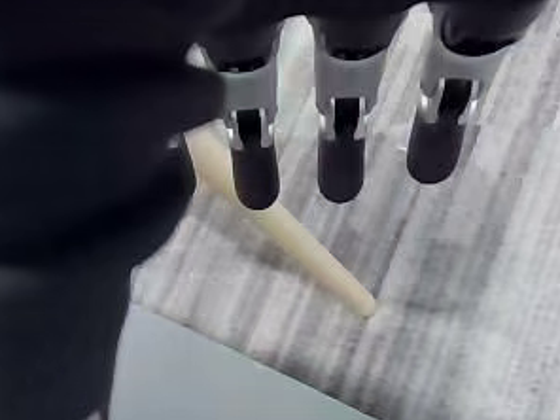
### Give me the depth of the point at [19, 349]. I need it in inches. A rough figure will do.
2

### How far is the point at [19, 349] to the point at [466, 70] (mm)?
112

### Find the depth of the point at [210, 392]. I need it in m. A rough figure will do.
0.28

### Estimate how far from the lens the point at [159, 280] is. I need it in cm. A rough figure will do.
68

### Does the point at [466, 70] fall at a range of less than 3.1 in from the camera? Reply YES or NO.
NO.

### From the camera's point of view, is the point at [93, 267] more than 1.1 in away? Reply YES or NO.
YES.

